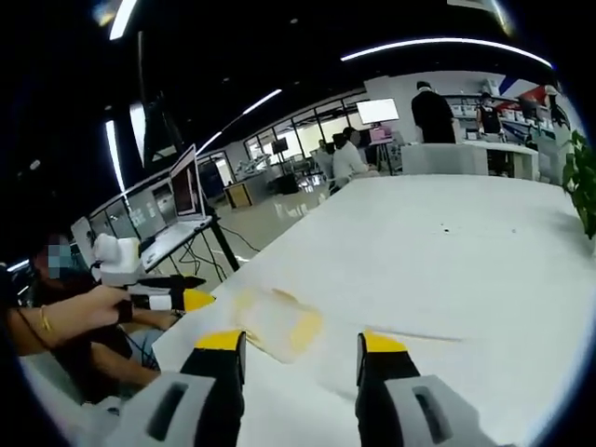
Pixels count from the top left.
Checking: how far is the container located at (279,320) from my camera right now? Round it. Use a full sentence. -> The distance between the lens and the container located at (279,320) is 32 centimetres.
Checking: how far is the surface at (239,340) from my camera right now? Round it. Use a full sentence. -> The distance between the lens and the surface at (239,340) is 9 centimetres.
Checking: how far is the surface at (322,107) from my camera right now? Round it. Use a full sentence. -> The distance between the lens and the surface at (322,107) is 443 centimetres.
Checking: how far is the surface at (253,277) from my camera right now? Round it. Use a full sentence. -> The distance between the lens and the surface at (253,277) is 48 centimetres.
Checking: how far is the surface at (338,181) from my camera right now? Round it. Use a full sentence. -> The distance between the lens and the surface at (338,181) is 209 centimetres.
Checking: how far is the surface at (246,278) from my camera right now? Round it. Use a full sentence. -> The distance between the lens and the surface at (246,278) is 48 centimetres.
